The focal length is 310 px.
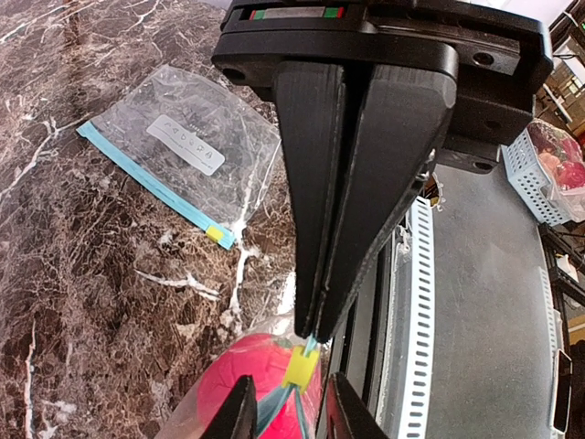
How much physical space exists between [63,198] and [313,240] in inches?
10.01

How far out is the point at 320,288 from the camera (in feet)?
0.279

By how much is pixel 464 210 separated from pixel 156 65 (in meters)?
0.496

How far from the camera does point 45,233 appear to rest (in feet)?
0.694

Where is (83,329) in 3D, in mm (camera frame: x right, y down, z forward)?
(-152, 82, 194)

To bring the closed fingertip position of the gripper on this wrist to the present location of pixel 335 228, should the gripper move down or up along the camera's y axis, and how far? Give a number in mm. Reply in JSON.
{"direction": "up", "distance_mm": 52}

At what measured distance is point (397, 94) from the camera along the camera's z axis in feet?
0.210

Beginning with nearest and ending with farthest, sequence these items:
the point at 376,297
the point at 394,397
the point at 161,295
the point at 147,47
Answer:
the point at 161,295 < the point at 394,397 < the point at 376,297 < the point at 147,47

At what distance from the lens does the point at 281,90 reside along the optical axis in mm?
77

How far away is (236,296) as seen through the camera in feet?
0.834

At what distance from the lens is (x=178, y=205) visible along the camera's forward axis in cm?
26.9

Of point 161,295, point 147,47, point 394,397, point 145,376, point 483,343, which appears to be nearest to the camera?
point 145,376

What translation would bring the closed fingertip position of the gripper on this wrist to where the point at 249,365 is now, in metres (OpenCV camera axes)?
(-0.018, 0.012, 0.041)

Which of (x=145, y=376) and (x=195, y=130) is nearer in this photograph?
(x=145, y=376)

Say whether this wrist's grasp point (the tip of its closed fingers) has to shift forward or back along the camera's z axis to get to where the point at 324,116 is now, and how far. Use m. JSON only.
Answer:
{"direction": "back", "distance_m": 0.019}

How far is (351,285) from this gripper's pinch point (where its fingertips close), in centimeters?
4.1

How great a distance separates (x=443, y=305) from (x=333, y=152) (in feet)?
1.099

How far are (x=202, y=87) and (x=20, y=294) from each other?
11.81 inches

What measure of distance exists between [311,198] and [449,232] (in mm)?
390

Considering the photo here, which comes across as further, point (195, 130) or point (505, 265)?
point (505, 265)

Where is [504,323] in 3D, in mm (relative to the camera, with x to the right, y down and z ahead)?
(319, 149, 362)

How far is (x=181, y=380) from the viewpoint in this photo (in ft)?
0.675

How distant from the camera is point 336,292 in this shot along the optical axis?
0.083 metres

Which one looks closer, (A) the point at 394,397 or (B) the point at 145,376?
(B) the point at 145,376

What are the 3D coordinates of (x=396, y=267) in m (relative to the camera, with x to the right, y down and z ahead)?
(0.123, 0.052, 0.329)

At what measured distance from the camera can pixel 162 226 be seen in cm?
25.8
